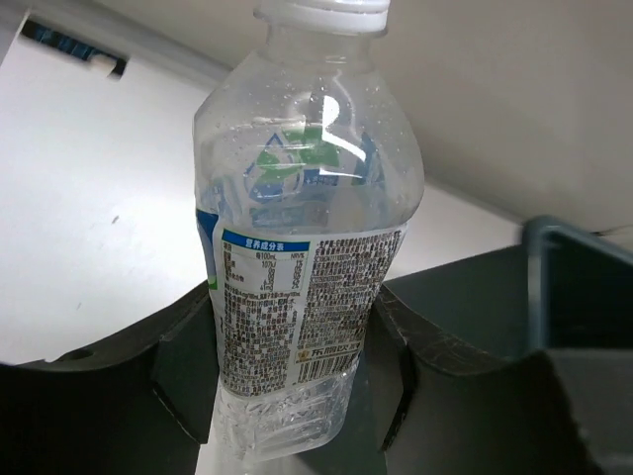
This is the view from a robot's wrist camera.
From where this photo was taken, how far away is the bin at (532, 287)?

About 24.2 centimeters

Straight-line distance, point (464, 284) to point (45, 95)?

About 49.1 centimeters

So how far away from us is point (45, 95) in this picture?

About 44.3 centimeters

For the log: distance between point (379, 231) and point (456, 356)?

About 3.6 centimeters

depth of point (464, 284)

About 29.8 centimeters

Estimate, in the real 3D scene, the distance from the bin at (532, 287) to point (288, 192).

About 21.4 centimeters

